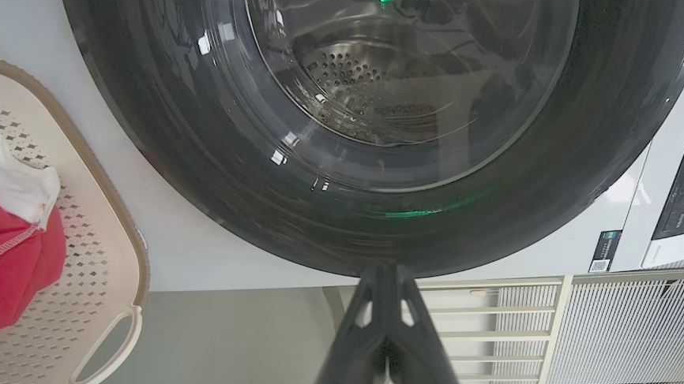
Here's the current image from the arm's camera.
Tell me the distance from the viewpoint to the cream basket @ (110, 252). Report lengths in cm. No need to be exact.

46 cm

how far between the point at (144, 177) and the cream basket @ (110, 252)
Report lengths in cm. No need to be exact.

11 cm

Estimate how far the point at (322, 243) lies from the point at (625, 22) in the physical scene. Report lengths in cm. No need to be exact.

32 cm

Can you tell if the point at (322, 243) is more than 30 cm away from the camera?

Yes

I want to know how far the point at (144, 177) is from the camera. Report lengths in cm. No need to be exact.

43 cm

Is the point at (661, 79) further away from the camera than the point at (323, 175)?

No

